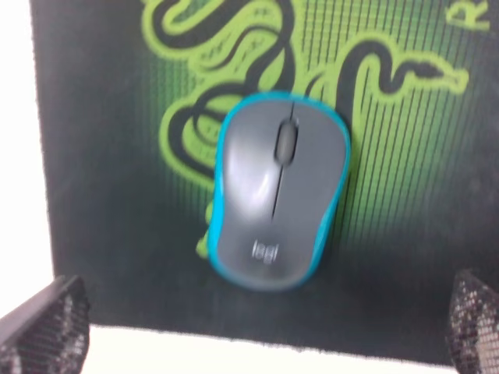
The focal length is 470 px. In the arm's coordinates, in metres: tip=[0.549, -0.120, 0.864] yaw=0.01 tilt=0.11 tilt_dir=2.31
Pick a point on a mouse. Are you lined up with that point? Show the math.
Mouse: at (283, 155)
Going straight down, the gripper lands at: (272, 202)
Offset right in the image ≈ 0.004 m
Offset up in the image ≈ 0.019 m
Image right, in the arm's axes = (cos(yaw), sin(yaw)) = (cos(0.01), sin(0.01)) = (1.000, 0.010)
Image up, in the arm's axes = (-sin(yaw), cos(yaw)) = (-0.010, 1.000)
Move = offset right * image right + offset up * image up = 0.004 * (1.000, 0.010) + 0.019 * (-0.010, 1.000) = (0.004, 0.019) m
Target = tip + move = (0.549, -0.120) + (0.004, 0.019) = (0.553, -0.101) m
Length of the move = sqrt(0.004^2 + 0.019^2) = 0.019 m
Lined up (within 0.02 m)? 0.019 < 0.02, so yes
